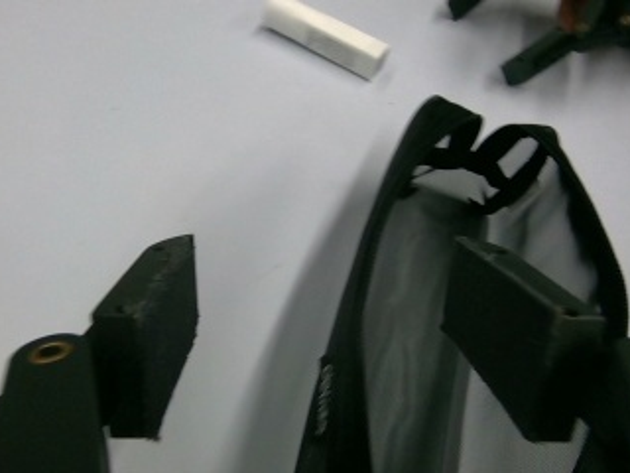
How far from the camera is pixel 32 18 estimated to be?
28.9 cm

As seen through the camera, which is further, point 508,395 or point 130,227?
point 130,227

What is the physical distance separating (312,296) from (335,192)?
66mm

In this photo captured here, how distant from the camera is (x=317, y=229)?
23.0 cm

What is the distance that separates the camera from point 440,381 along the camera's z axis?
0.20 meters

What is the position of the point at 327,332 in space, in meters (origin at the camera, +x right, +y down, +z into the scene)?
(0.006, 0.045, 0.202)

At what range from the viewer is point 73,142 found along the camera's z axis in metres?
0.24

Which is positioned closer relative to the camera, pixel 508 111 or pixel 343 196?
pixel 343 196

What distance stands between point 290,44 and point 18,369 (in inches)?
11.65

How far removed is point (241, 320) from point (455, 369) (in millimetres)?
102

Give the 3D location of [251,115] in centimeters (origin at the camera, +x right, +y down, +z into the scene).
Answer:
(-4.1, -7.6, 26.7)

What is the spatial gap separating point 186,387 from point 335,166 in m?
0.15

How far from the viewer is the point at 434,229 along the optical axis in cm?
24.0

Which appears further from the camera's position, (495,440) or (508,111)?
(508,111)

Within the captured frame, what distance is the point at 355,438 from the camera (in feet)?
0.37

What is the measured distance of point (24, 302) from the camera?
0.19m

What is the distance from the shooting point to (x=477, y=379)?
0.20 m
